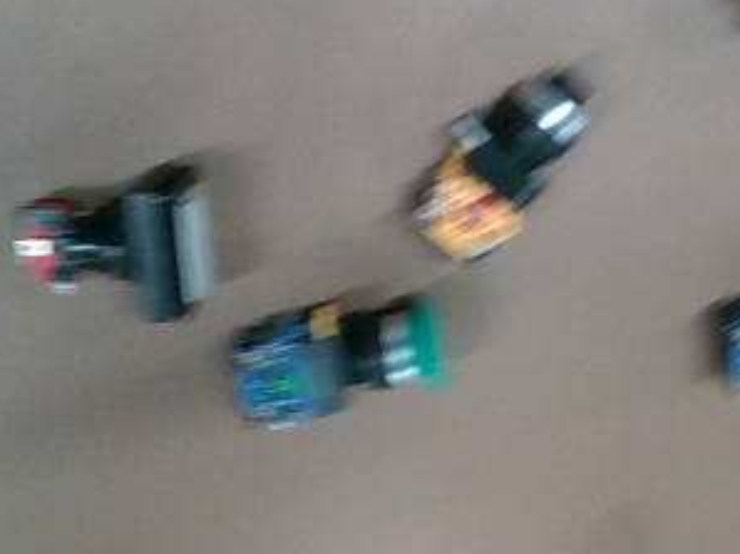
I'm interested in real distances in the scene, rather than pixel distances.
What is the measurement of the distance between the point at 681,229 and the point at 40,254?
24.5cm

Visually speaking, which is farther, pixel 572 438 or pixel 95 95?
pixel 572 438

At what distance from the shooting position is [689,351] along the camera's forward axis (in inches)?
16.09

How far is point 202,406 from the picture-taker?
16.03 inches

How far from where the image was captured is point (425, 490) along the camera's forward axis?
0.430 m

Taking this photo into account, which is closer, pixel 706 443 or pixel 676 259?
pixel 676 259

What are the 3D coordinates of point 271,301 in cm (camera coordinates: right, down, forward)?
(-3.7, 1.0, 39.0)

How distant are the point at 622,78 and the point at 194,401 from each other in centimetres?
21.5

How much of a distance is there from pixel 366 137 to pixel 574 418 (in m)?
0.157

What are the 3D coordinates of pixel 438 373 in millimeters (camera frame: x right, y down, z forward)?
(27, 37, 370)

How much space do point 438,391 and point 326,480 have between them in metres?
0.064

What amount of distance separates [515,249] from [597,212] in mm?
36

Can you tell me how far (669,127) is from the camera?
36.9cm

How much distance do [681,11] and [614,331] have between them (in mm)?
135

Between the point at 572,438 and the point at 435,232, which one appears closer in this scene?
the point at 435,232

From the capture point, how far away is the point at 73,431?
16.10 inches

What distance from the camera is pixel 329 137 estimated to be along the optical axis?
14.39 inches

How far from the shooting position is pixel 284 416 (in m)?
0.379

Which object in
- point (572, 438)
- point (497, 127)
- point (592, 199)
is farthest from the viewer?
point (572, 438)

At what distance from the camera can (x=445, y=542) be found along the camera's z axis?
442 millimetres

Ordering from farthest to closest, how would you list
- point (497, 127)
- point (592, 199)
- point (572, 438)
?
point (572, 438)
point (592, 199)
point (497, 127)

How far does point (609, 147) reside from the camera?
37.1 centimetres

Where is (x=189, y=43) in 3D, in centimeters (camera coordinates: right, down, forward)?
(-6.1, -8.2, 35.1)
